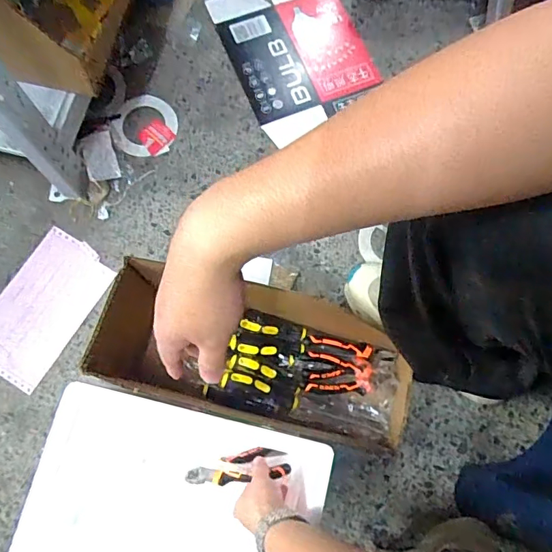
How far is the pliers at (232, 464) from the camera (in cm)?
67.2
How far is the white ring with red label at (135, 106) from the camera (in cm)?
84.5
